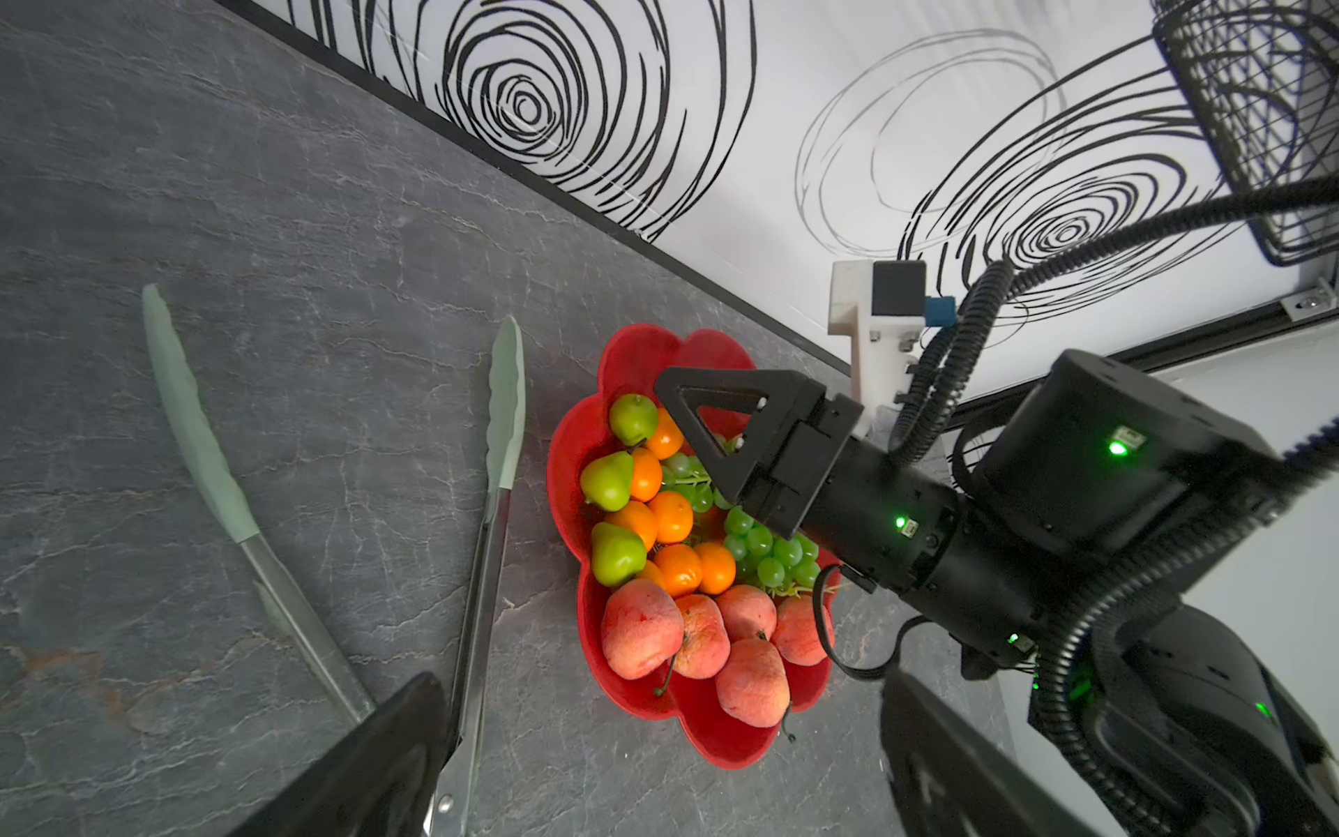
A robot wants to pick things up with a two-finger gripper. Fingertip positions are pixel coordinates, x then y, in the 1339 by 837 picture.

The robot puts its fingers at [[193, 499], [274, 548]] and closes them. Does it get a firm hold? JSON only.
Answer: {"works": false, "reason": "too_narrow"}

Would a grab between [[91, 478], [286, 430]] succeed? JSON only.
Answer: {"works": true}

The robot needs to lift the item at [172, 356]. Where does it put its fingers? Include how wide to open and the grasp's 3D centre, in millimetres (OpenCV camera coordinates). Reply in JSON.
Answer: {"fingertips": [[181, 547], [282, 504]], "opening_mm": 31, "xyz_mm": [-167, 36, 182]}

